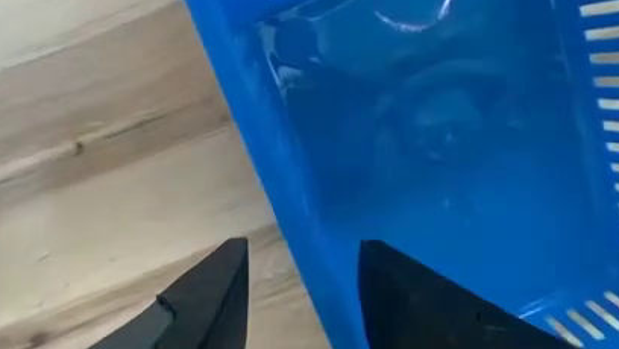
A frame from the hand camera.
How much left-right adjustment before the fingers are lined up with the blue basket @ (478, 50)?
I need to move sideways to line up with the blue basket @ (478, 50), and the move is 53 mm to the right.

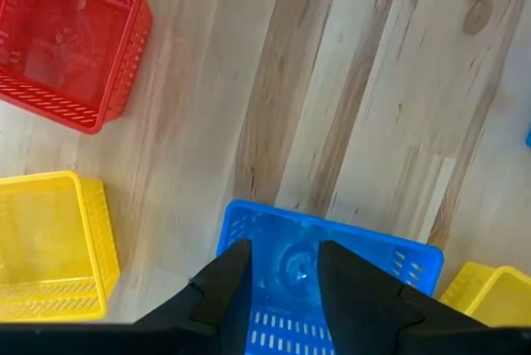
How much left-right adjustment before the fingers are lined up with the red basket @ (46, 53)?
I need to move sideways to line up with the red basket @ (46, 53), and the move is 191 mm to the left.

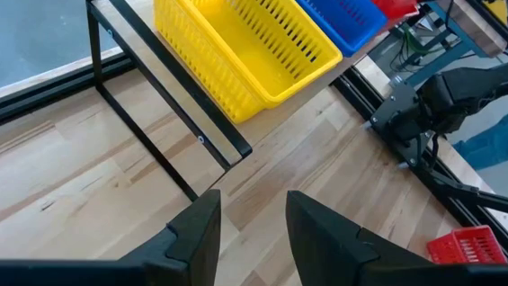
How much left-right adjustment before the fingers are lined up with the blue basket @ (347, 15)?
I need to move sideways to line up with the blue basket @ (347, 15), and the move is 143 mm to the right.

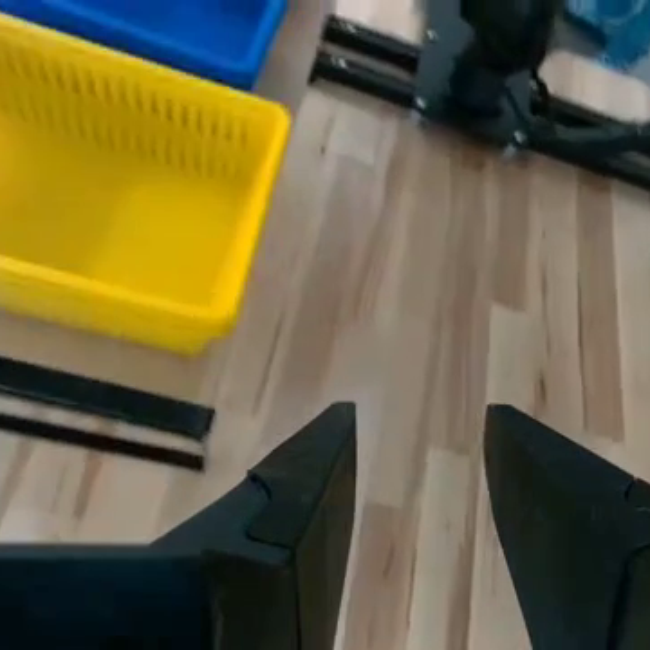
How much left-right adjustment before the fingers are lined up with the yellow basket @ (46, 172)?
I need to move sideways to line up with the yellow basket @ (46, 172), and the move is 178 mm to the left.

